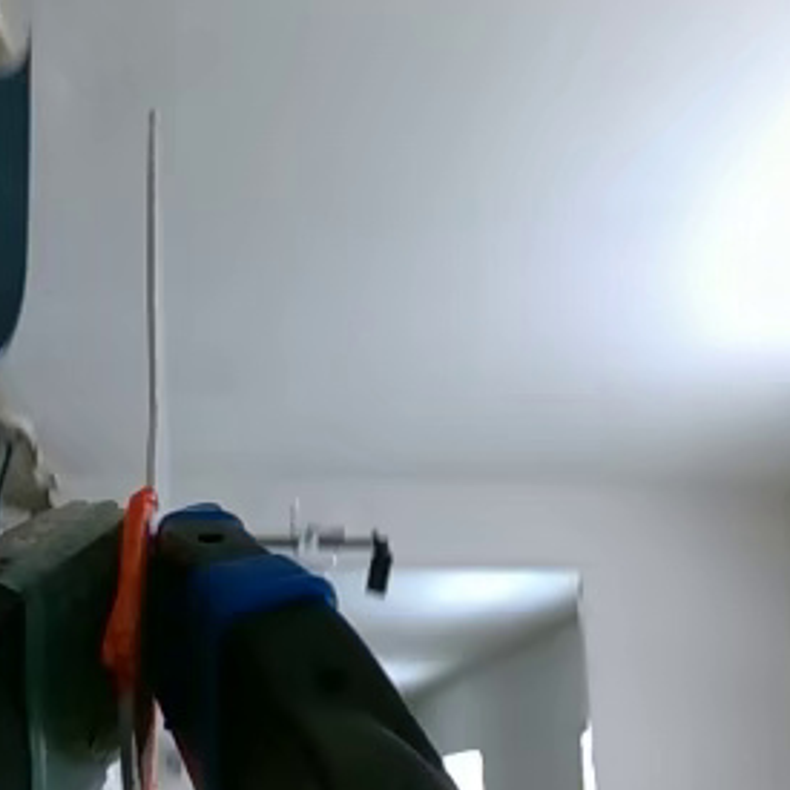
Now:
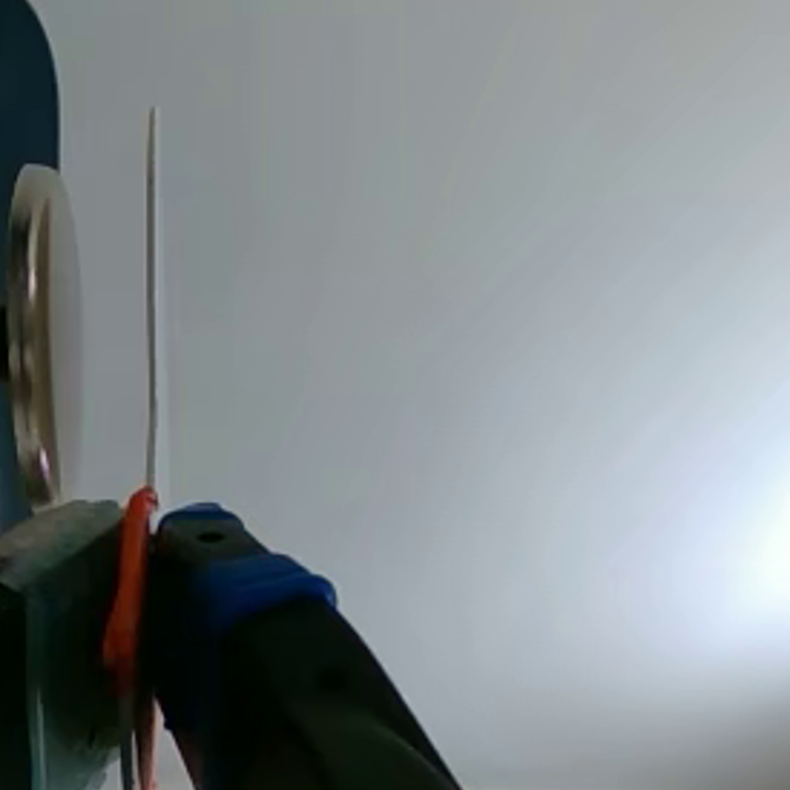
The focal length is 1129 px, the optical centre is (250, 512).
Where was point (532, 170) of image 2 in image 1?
out of view
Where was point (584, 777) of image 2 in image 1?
[578, 476]
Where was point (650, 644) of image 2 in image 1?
[656, 344]
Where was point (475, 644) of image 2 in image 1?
[477, 342]
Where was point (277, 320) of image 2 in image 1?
out of view
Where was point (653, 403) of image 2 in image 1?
[685, 80]
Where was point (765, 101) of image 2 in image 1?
out of view
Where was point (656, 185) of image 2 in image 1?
out of view
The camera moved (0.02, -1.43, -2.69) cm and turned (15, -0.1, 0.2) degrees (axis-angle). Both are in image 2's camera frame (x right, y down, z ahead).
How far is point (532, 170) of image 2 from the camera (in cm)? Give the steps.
Match in image 1: out of view, so can't triangulate
Depth ≈ 108.3 cm
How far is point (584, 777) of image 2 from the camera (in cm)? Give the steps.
Match in image 1: (578, 476)
Lens distortion: small
Without the rotation = (578, 476) rotated by (-15, 0.1, -0.2) degrees = (589, 775)
Shift in x = 589 − 584 = 5 px, too small to triangulate
Depth ≈ 242.3 cm
